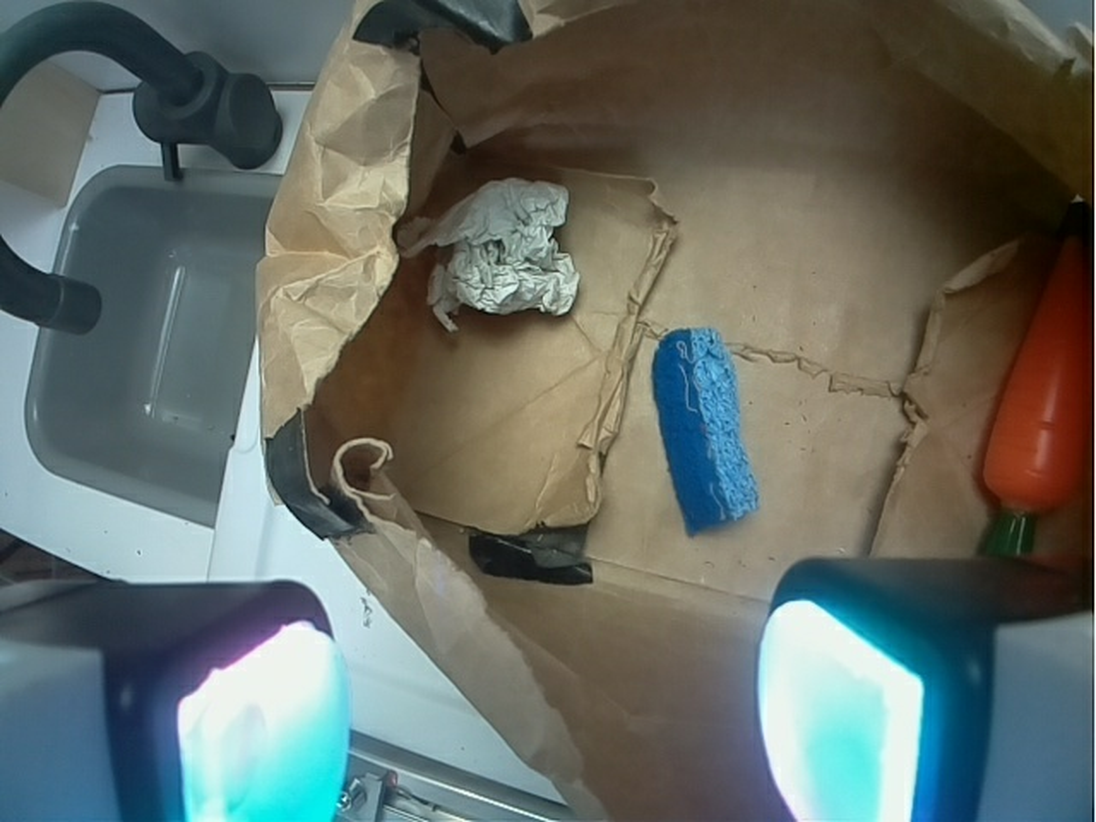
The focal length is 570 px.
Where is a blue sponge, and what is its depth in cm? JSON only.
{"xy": [702, 427], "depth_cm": 19.0}
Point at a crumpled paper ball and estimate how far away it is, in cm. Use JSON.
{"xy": [500, 249], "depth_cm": 20.8}
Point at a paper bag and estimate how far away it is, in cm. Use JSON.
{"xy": [327, 206], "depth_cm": 13.5}
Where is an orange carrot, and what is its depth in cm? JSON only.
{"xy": [1045, 403], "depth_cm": 17.0}
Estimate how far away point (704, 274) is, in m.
0.22
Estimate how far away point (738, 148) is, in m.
0.21
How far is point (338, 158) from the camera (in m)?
0.13
